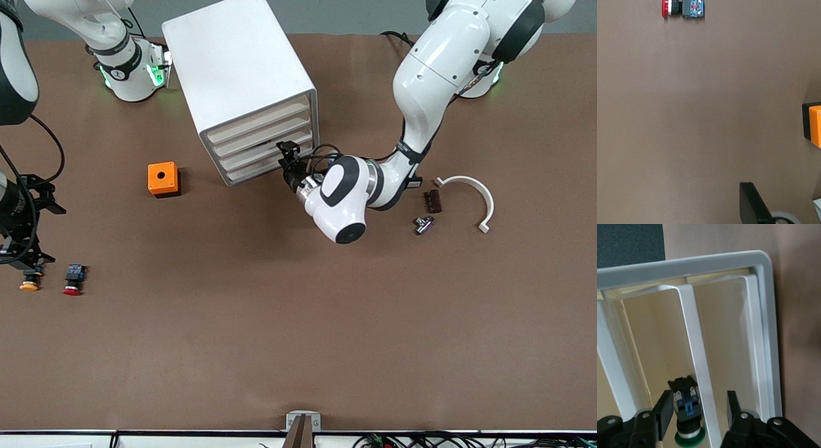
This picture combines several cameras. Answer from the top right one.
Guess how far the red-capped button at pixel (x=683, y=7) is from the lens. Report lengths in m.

0.445 metres from the camera.

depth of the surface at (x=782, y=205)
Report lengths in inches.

Its depth is about 22.7 inches.

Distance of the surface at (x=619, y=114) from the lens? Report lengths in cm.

I'd say 50.8 centimetres.

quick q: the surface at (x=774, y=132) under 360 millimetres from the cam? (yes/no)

no

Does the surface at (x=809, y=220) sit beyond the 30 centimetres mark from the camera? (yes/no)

yes

